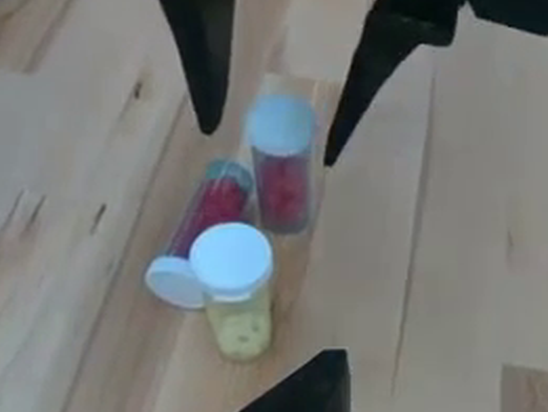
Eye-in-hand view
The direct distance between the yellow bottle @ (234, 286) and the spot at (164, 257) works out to 0.059 meters.
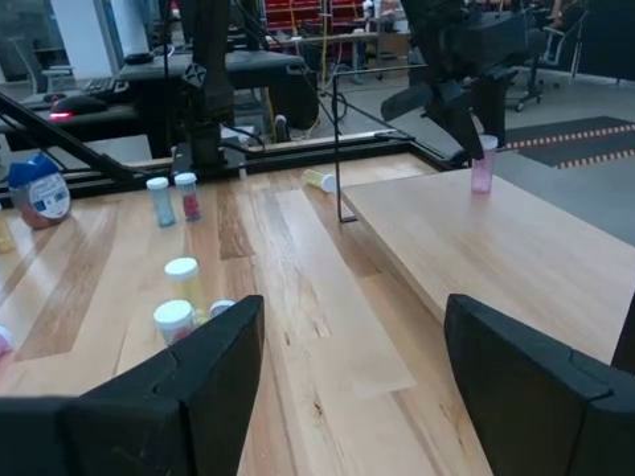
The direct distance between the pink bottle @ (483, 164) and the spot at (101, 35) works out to 4.620 meters.
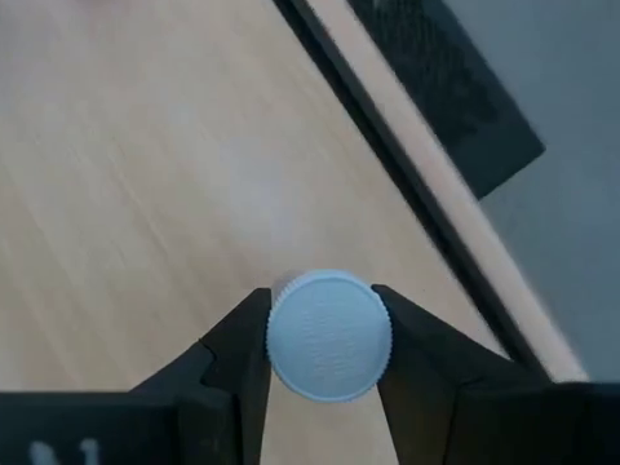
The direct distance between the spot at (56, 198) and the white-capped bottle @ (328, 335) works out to 0.108 meters.
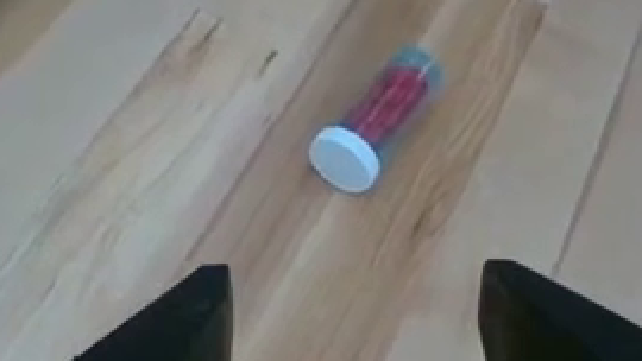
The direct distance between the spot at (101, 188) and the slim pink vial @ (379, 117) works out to 0.106 meters.
